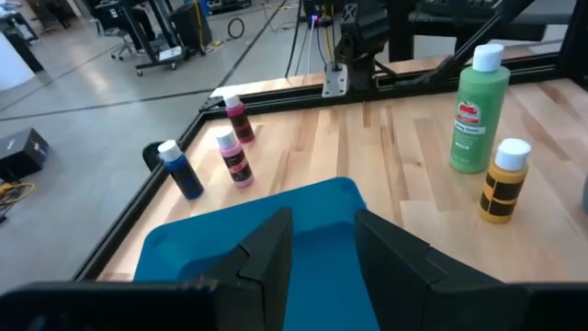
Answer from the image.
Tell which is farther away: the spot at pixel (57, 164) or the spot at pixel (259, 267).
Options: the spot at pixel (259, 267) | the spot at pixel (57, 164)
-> the spot at pixel (57, 164)
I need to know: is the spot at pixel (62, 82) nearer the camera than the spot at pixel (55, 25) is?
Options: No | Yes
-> Yes
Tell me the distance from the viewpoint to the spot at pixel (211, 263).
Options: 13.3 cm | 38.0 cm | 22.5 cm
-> 38.0 cm
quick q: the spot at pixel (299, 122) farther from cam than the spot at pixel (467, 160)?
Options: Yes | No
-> Yes
